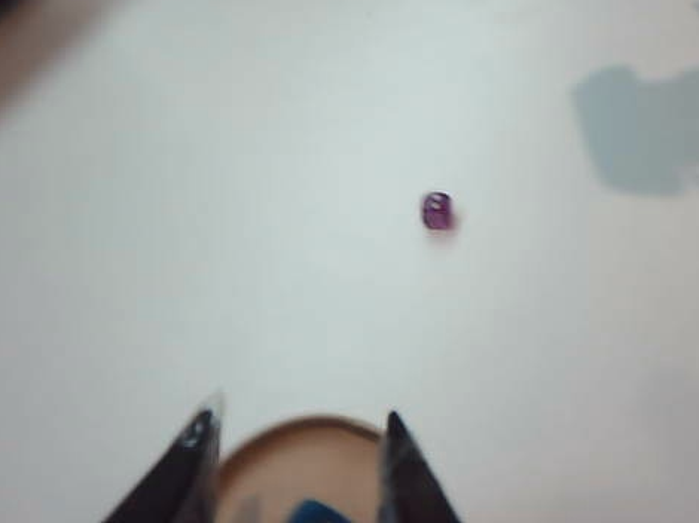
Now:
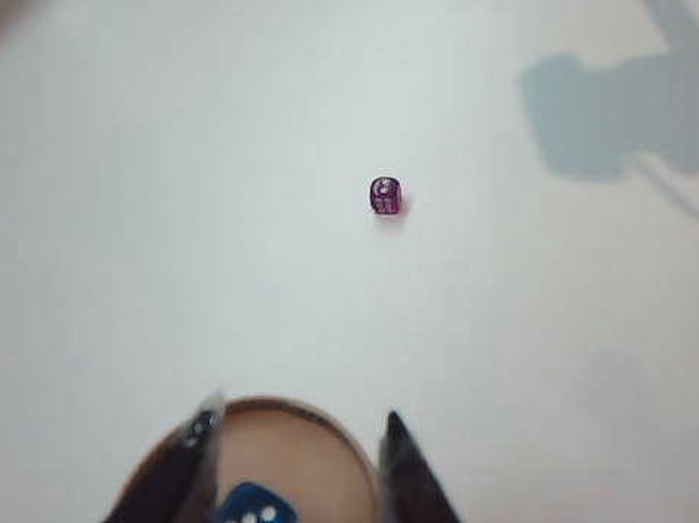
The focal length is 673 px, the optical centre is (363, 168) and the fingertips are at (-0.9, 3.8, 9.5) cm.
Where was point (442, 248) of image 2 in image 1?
[494, 263]
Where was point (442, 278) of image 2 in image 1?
[494, 293]
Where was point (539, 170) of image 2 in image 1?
[593, 185]
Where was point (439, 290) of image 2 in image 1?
[491, 305]
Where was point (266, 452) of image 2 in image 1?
[326, 469]
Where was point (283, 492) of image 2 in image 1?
[350, 514]
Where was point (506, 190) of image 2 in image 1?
[559, 205]
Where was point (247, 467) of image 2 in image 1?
[306, 484]
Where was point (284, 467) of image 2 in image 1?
[345, 485]
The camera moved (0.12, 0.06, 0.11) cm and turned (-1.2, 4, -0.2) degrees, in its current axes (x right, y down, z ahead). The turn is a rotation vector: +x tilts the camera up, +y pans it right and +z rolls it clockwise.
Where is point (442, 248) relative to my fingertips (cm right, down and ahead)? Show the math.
Match in image 1: (494, 263)
Lens distortion: small
Corrected for the turn = (494, 263) rotated by (1.2, -4, 0.2) degrees = (445, 248)
Parallax in x = 445 - 442 = 3 px, too small to triangulate
Depth: about 27.2 cm
Right of the camera = (x - centre x) * depth / focal length = (442 - 363) * 27.2 / 673 = 3.2 cm
Down from the camera = (y - centre y) * depth / focal length = (248 - 168) * 27.2 / 673 = 3.2 cm
Offset = (right, down, depth) - fingertips = (3.2, 3.2, 27.2) - (-0.9, 3.8, 9.5) = (4.1, -0.6, 17.7) cm
Would the fingertips close on that exact spot? no
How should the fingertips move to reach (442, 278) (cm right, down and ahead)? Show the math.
Match in image 1: (494, 293)
Lens distortion: small
Corrected for the turn = (494, 293) rotated by (1.2, -4, 0.2) degrees = (445, 278)
Parallax in x = 445 - 442 = 3 px, too small to triangulate
Depth: about 26.2 cm
Right of the camera = (x - centre x) * depth / focal length = (442 - 363) * 26.2 / 673 = 3.1 cm
Down from the camera = (y - centre y) * depth / focal length = (278 - 168) * 26.2 / 673 = 4.3 cm
Offset = (right, down, depth) - fingertips = (3.1, 4.3, 26.2) - (-0.9, 3.8, 9.5) = (4.0, 0.5, 16.7) cm
Would the fingertips close on that exact spot? no
